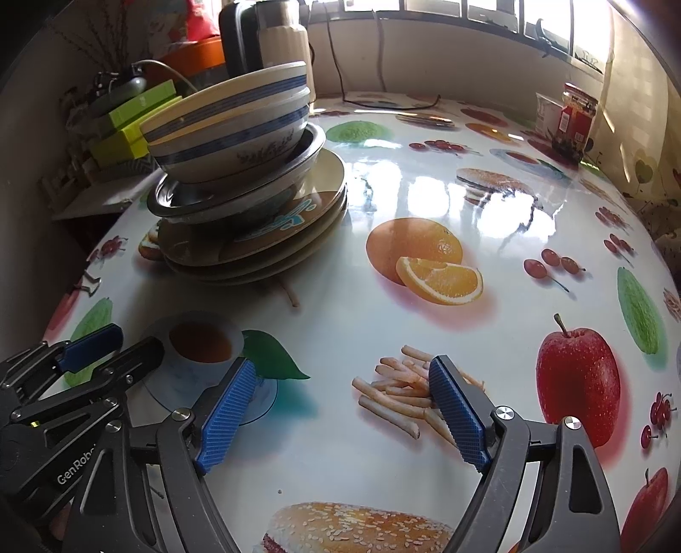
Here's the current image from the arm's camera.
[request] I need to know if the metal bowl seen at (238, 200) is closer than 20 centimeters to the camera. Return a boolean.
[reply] True
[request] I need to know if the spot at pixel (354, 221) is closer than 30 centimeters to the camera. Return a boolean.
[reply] True
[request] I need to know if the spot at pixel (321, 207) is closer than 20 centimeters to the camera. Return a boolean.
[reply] True
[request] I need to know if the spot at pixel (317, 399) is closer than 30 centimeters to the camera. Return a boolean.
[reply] True
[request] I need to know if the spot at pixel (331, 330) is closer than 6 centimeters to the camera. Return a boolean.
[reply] False
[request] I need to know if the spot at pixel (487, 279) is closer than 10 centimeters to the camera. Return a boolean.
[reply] False
